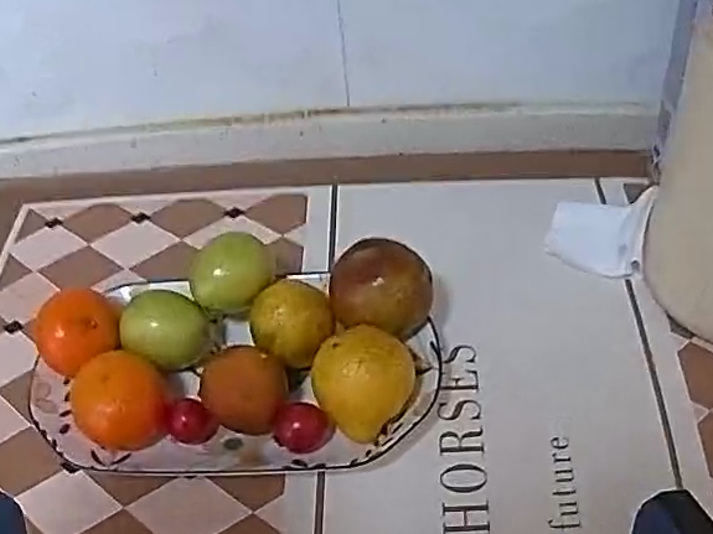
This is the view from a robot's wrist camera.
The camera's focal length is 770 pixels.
1. From this view, does the brownish apple appear wider than 200 millimeters? (Y/N)
N
2. In this photo, would you say the brownish apple is down or up from the yellow lemon?
up
3. Compared with the patterned white plate at (60, 425), is the yellow lemon on the right or the left in the picture?
right
4. To bring the brownish apple to the patterned white plate at (60, 425), is the motion to the right or to the left in the image?
left
5. The brownish apple doesn't move. Which direction in the frame, up or down, does the patterned white plate at (60, 425) have to travel to reach it?
up
